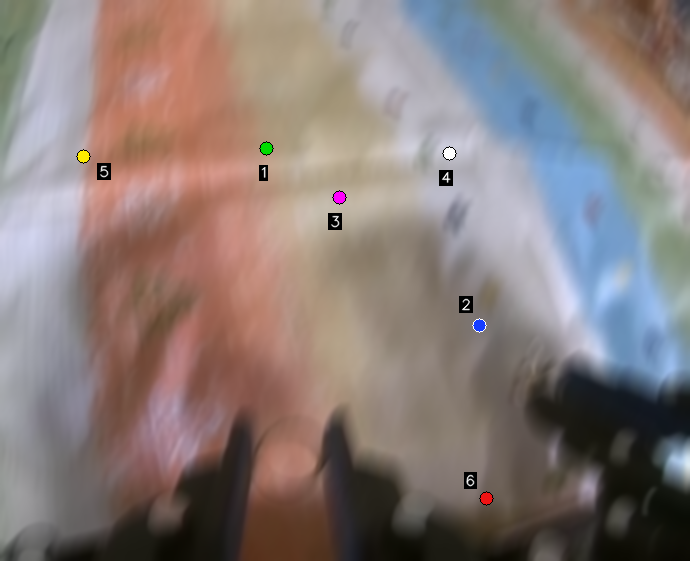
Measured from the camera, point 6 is 8.2in away.
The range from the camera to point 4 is 12.4in.
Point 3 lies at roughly 11.0in from the camera.
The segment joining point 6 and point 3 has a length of 7.7in.
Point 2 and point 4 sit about 5.2in from each other.
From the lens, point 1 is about 11.4in away.
